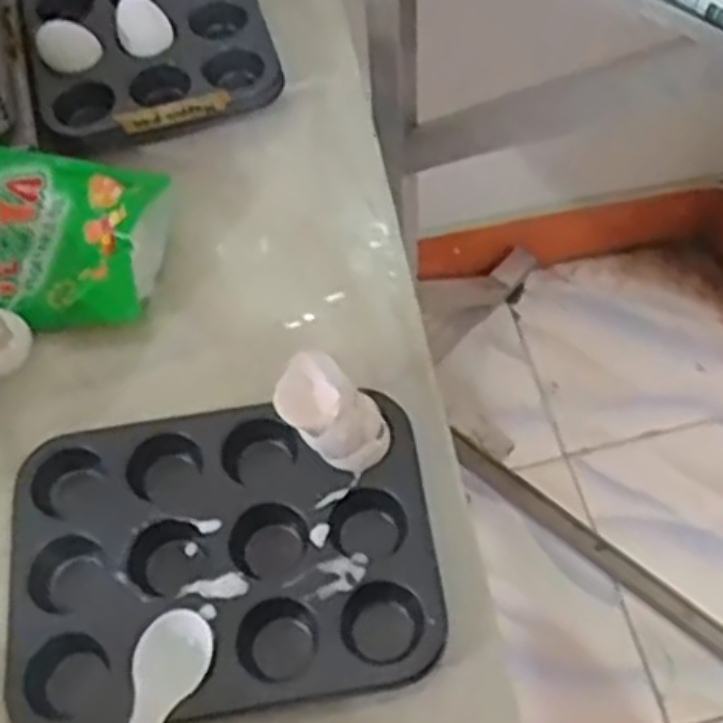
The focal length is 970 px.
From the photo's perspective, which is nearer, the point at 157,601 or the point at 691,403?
the point at 157,601

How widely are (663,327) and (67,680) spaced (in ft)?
3.764

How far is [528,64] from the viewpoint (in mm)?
1012

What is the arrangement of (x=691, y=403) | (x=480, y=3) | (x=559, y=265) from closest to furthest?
(x=480, y=3)
(x=691, y=403)
(x=559, y=265)

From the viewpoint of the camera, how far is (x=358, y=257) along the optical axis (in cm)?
70.6

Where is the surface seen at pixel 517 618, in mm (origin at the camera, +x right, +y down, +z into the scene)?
(208, 342, 1285)

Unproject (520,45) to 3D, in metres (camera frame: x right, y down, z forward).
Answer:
(0.164, -0.324, 0.998)

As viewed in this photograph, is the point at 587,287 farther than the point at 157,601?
Yes

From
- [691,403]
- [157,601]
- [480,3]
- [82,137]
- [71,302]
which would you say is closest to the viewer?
[157,601]

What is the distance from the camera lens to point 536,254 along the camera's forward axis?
1568 mm

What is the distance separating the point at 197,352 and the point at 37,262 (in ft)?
0.437

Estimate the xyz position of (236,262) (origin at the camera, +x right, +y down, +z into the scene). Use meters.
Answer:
(-0.091, -0.072, 0.713)

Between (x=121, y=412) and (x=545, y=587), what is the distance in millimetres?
805

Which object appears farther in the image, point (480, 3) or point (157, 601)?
point (480, 3)

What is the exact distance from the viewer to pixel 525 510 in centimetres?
130.6

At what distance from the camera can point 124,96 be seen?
0.769 meters

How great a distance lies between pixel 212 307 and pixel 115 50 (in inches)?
9.86

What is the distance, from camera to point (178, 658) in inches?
21.55

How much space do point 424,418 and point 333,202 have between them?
184 millimetres

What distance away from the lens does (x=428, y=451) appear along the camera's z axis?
0.635m

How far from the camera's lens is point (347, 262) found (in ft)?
2.305

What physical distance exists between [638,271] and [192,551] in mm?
1088

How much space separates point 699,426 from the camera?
4.614 ft
